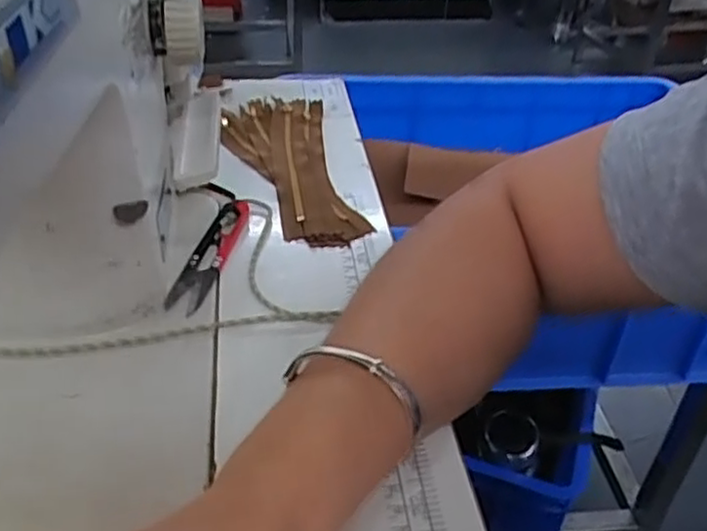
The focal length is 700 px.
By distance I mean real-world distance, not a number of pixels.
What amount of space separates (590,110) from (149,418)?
70.5cm

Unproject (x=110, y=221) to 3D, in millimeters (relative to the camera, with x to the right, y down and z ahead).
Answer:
(-118, -22, 342)

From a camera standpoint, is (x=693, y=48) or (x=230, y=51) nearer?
(x=693, y=48)

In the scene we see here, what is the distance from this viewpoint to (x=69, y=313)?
365mm

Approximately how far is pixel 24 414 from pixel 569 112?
0.724 m

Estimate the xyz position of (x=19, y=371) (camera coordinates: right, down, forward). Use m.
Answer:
(-0.168, 0.053, 0.353)

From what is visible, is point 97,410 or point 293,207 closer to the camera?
point 97,410

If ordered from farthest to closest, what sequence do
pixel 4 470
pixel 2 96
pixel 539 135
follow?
1. pixel 539 135
2. pixel 4 470
3. pixel 2 96

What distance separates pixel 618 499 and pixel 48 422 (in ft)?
2.934

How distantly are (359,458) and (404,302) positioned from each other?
77 mm

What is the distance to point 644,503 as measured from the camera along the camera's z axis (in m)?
0.979

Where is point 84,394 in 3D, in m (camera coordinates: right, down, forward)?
(-0.130, 0.062, 0.339)

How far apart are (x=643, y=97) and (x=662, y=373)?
0.348m

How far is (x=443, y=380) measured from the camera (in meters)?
0.298

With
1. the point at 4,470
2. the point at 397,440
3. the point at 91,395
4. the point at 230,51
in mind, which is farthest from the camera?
the point at 230,51

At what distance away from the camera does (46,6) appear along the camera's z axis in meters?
0.215

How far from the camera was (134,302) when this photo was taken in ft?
1.238

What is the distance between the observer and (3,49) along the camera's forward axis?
0.180 metres

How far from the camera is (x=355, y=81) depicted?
86.0 cm

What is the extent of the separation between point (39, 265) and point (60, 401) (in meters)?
0.067

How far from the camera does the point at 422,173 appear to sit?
0.703 m

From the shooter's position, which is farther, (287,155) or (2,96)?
(287,155)

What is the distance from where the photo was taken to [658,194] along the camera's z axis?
30.7 cm
